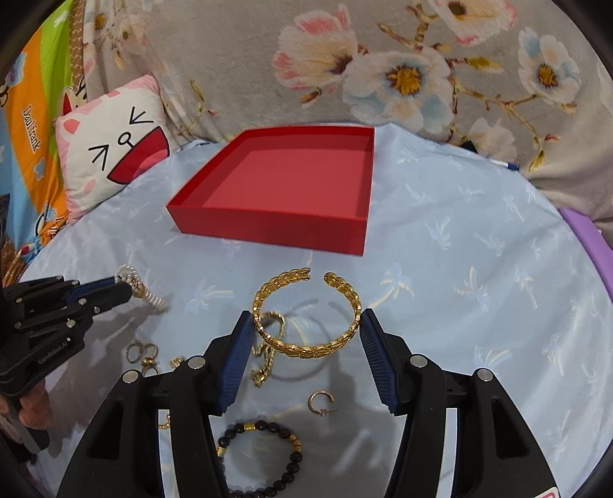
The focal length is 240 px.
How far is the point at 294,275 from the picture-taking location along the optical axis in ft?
0.47

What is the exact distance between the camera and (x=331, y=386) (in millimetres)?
147

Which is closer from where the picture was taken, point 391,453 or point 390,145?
point 391,453

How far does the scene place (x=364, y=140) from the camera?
0.36 metres

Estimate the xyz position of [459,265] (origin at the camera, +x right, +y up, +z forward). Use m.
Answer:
(0.160, -0.008, 0.215)

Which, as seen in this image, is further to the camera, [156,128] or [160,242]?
[156,128]

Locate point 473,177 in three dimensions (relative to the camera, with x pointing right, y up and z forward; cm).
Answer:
(26.7, 12.8, 29.9)

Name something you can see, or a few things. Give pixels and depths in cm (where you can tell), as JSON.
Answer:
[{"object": "open gold leaf-pattern bangle", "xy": [310, 351]}, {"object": "hoop earring", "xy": [320, 402]}, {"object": "dark bead bracelet", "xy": [268, 452]}, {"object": "shallow red box", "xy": [268, 230], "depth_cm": 24.0}]

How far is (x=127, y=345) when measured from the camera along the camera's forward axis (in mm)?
169

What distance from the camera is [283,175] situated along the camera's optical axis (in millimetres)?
353

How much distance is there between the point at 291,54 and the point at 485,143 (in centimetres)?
43.3

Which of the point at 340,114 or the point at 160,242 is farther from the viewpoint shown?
the point at 340,114

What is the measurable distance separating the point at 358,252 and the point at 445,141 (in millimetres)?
380

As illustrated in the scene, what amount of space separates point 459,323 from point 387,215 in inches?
6.11

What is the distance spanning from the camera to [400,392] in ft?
0.20

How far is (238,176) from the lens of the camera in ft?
1.21

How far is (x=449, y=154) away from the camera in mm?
353

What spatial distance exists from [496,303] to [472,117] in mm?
381
